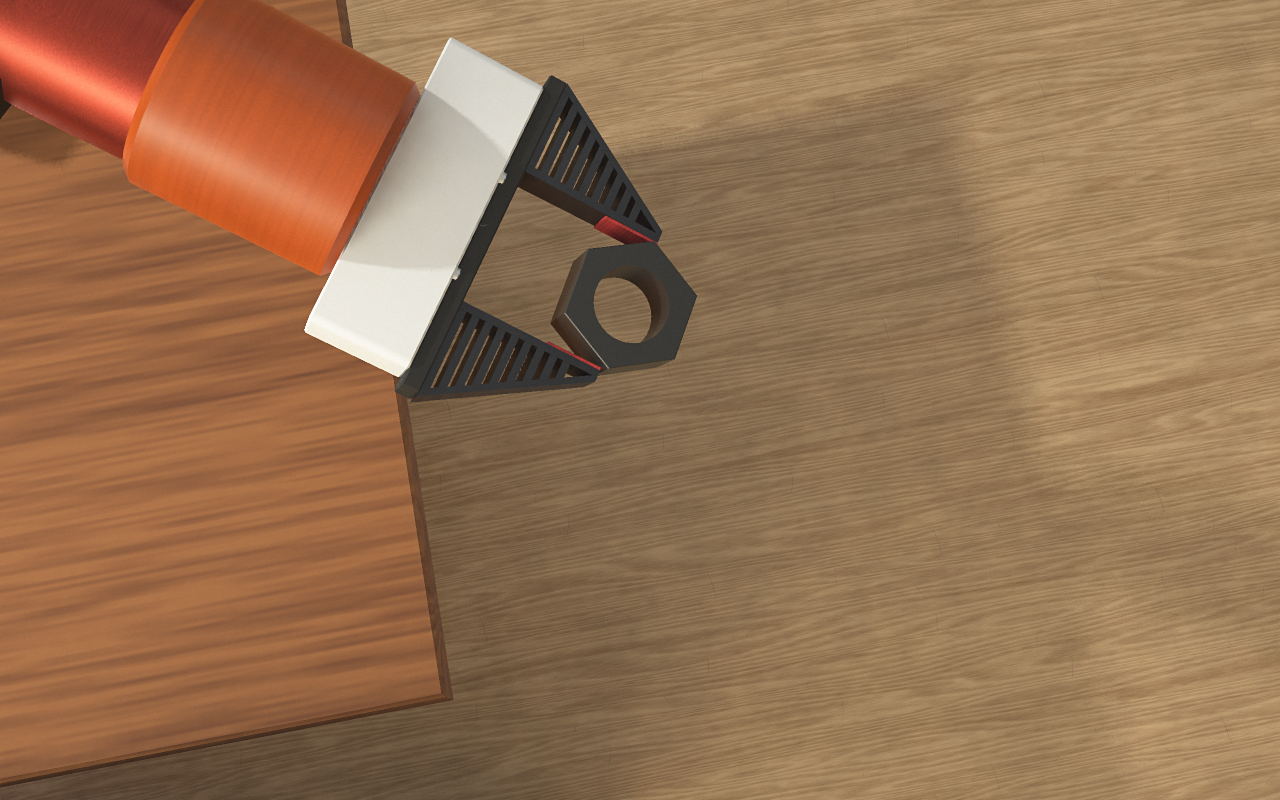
> Teleop here, how wide is the nut so I can set the jaws?
Options: 62 millimetres | 42 millimetres
42 millimetres
> From the camera, how far is the nut?
Options: 464 millimetres | 770 millimetres
464 millimetres
